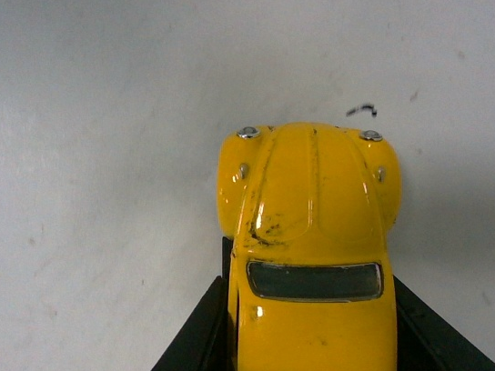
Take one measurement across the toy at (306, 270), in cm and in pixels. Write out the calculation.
Physical span ≈ 3.5 cm
Edges: (230, 270), (390, 270)
Apparent span = 390 − 230 = 160 px
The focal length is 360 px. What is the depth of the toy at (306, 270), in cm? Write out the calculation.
Depth = focal length × physical span / apparent span = 360 × 3.5 / 160 = 7.9 cm
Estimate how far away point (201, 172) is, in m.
0.107
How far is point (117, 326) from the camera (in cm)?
11.0
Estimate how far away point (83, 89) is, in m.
0.105
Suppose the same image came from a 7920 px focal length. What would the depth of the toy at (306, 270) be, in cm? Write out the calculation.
Depth = focal length × physical span / apparent span = 7920 × 3.5 / 160 = 173.2 cm
